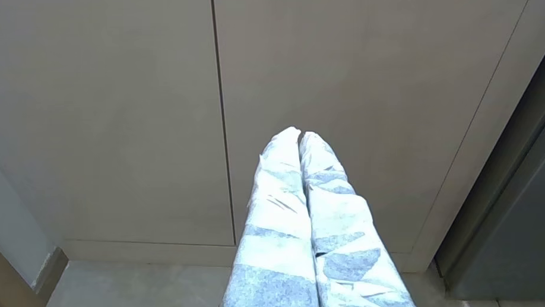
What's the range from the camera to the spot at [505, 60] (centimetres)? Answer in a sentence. The spot at [505, 60] is at a depth of 62.8 cm.
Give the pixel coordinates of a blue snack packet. I can't see the blue snack packet here.
